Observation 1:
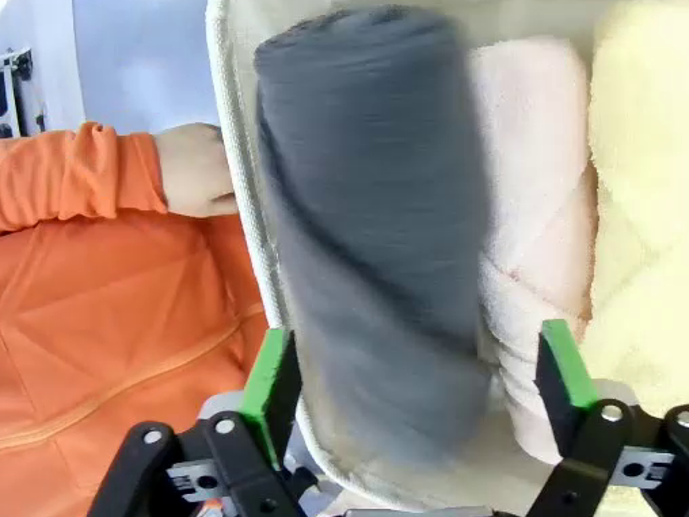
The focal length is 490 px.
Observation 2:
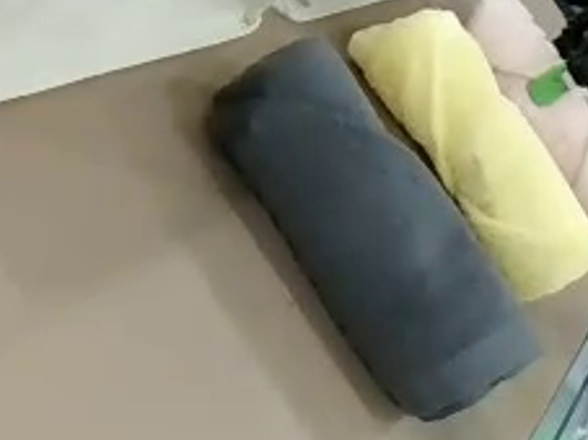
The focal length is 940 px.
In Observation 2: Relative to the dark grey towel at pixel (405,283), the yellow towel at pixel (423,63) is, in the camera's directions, 1.0 in to the right, 5.5 in up and 6.1 in forward.
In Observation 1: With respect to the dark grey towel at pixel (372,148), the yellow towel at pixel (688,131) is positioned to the right in the frame.
